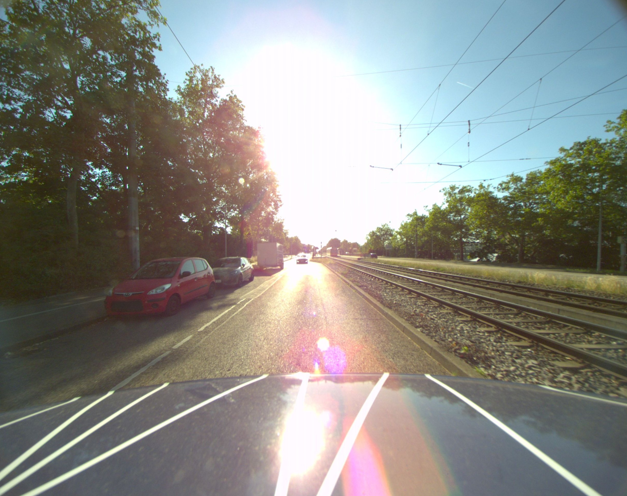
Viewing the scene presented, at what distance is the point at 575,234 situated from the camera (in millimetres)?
22546

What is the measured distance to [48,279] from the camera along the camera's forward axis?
765cm

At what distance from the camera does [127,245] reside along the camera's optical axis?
12.1 meters

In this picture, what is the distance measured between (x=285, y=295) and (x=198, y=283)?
3.30 m

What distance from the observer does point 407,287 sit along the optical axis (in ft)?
35.6

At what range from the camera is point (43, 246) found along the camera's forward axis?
838cm

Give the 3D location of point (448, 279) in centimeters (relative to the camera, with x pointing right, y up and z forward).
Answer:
(766, -185, 1352)

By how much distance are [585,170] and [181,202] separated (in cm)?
3318

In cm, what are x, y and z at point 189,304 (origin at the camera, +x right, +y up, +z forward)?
(-374, -170, 686)

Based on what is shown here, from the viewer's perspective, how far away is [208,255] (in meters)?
20.6

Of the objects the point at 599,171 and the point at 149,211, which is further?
the point at 599,171

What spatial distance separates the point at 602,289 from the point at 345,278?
9973mm

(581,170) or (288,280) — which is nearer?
(288,280)

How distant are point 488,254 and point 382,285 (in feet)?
128

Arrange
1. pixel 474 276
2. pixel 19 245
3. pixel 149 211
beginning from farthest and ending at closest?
1. pixel 149 211
2. pixel 474 276
3. pixel 19 245

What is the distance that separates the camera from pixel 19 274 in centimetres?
688

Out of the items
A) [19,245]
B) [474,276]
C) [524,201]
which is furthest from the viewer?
[524,201]

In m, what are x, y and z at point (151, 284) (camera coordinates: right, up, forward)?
(-4.26, -0.97, 6.00)

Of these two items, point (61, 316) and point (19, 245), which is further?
point (19, 245)

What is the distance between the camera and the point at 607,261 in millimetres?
24340

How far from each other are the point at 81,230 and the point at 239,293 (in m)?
8.44

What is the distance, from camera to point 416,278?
42.0 feet

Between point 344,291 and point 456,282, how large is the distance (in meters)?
6.91
